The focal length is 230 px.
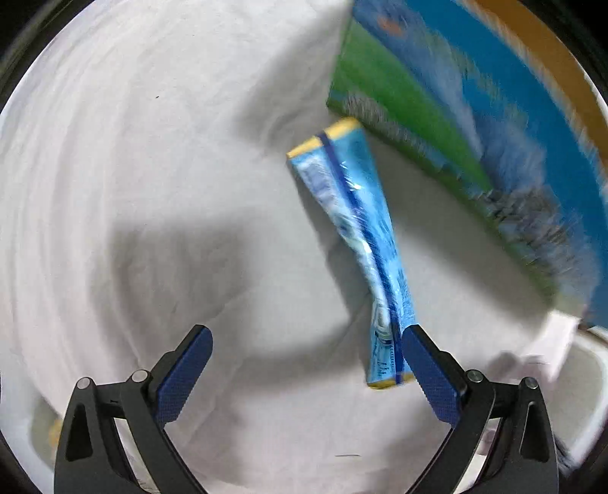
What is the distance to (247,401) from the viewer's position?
0.466ft

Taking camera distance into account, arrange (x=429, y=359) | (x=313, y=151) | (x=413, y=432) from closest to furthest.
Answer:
(x=429, y=359) → (x=313, y=151) → (x=413, y=432)

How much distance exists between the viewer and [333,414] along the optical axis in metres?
0.147

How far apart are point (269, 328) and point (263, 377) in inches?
1.49

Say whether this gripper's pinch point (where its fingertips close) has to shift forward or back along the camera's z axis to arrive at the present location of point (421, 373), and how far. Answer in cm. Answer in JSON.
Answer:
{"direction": "back", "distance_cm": 4.6}

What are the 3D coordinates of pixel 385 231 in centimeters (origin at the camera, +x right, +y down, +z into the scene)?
(4.6, -1.5, 12.7)

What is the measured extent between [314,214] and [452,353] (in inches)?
6.14

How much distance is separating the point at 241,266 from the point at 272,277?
0.066 ft

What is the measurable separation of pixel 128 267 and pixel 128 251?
0.037 feet

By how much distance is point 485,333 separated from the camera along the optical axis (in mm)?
153

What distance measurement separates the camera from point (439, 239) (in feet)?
0.480

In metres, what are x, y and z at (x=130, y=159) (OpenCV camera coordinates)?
(-0.135, -0.076, 0.129)

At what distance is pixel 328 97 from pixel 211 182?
0.098 m

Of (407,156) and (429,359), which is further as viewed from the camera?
(407,156)

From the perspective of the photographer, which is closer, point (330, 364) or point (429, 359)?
point (429, 359)

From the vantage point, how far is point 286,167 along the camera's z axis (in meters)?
0.138

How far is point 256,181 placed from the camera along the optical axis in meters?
0.137

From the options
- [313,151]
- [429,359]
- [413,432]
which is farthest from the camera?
[413,432]

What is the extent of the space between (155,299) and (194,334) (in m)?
0.066

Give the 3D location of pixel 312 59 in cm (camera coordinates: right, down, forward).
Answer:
(0.5, -15.7, 13.4)

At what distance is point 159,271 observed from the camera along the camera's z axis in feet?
0.441

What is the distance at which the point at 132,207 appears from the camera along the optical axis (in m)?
0.131

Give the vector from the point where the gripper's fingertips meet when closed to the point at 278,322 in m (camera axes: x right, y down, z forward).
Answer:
(-0.017, 0.006, 0.011)

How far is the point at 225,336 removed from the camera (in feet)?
0.456

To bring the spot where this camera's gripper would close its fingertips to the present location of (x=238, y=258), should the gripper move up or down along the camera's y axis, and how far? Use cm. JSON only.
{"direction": "up", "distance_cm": 3.4}

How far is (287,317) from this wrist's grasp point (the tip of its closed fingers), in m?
0.016

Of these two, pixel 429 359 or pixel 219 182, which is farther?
pixel 219 182
